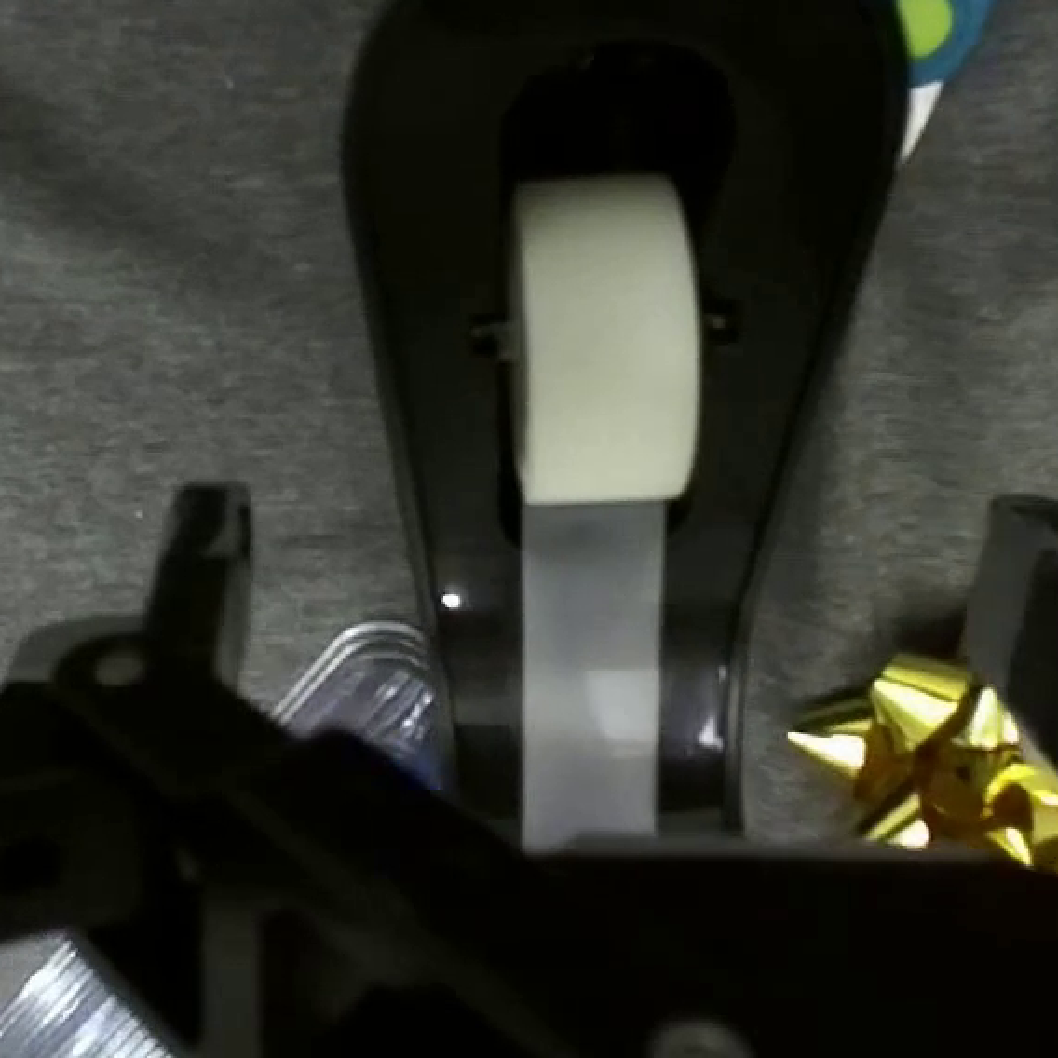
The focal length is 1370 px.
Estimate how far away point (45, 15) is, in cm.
20.6
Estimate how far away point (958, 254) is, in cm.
22.3
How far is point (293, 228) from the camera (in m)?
0.222
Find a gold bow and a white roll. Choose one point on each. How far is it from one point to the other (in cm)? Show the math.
Gold bow: at (954, 785), depth ≈ 24.0 cm
White roll: at (606, 306), depth ≈ 15.9 cm
Difference across the image ≈ 10.9 cm
Depth difference = 24.0 − 15.9 = 8.1 cm
Total distance = √(difference across the image² + depth difference²) = √(10.9² + 8.1²) = 13.6 cm
